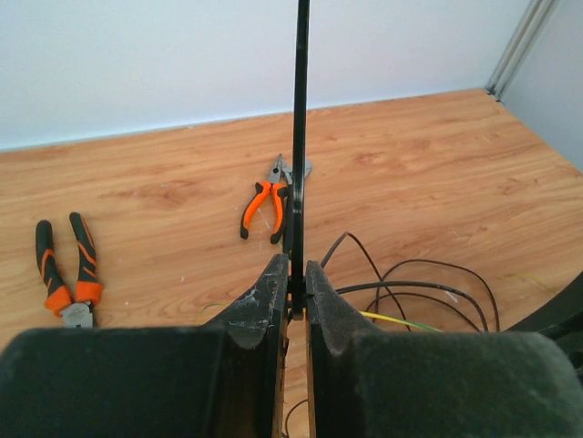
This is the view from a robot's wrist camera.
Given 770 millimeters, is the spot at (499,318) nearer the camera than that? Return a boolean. True
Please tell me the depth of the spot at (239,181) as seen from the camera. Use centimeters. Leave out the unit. 53.1
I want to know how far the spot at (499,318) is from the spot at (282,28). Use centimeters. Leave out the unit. 51.2
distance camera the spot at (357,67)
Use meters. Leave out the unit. 0.655
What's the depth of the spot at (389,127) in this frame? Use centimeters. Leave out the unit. 65.2
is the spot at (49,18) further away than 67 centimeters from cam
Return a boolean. False
